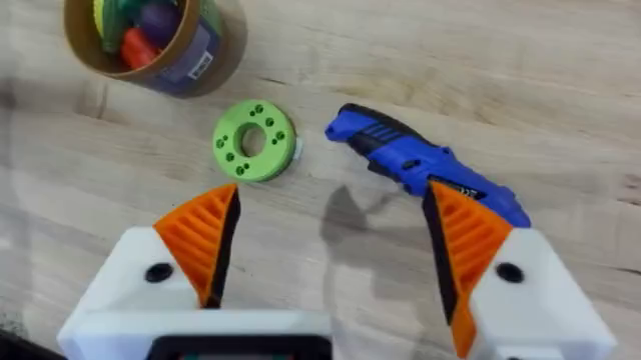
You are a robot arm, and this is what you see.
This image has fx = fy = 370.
Is the green disc small enough across to fit a 200 millimeters opening? Format: JSON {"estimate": true}
Tell me how far into the scene the green disc sits, measured from the camera. In millimetres, please. Format: JSON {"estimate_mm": 397}
